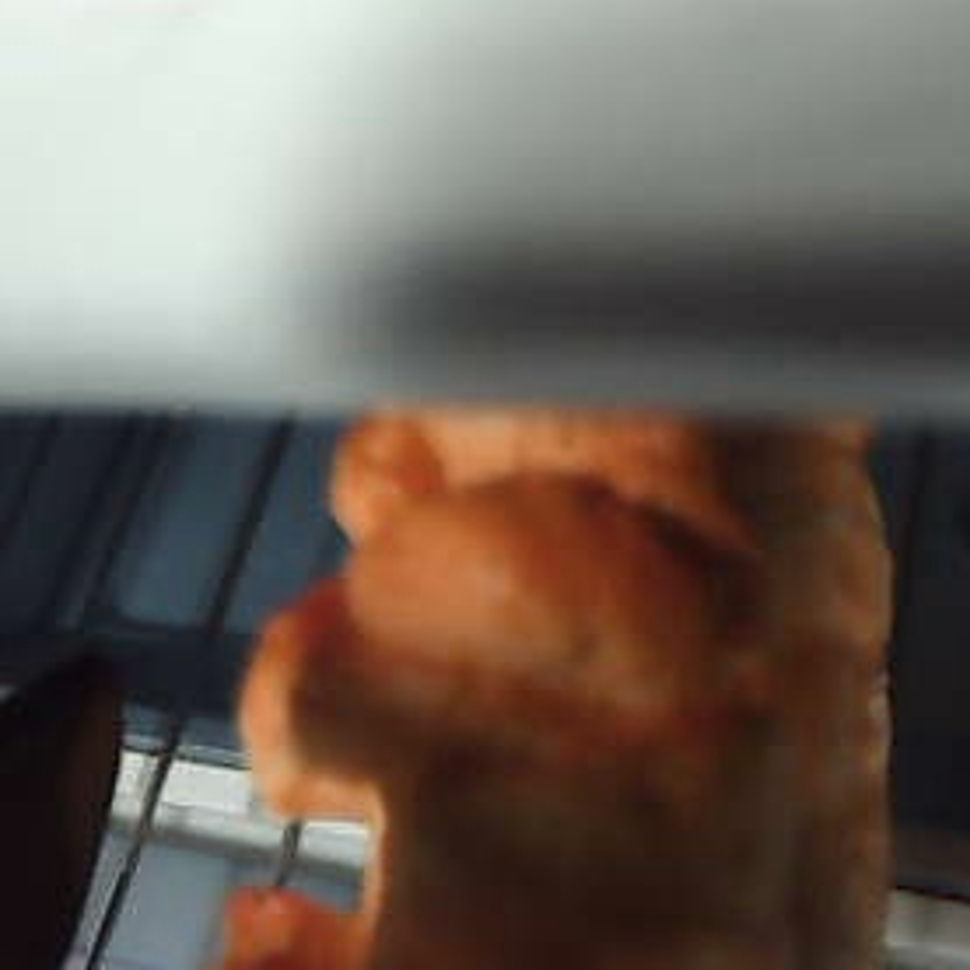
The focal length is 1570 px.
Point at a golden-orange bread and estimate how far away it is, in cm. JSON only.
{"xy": [586, 674], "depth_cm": 9.5}
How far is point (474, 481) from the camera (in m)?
0.101
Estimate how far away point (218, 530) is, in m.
0.290
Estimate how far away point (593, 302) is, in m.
0.048
